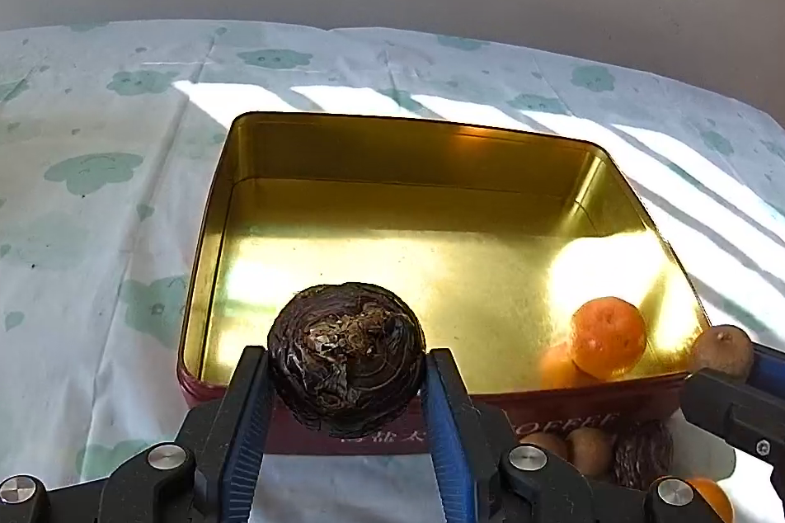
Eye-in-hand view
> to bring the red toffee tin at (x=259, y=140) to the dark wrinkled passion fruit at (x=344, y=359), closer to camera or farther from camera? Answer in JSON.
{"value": "closer"}
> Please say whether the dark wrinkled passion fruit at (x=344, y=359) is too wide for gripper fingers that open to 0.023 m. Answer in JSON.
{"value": true}
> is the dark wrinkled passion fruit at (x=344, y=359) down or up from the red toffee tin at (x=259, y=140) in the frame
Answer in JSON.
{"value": "down"}
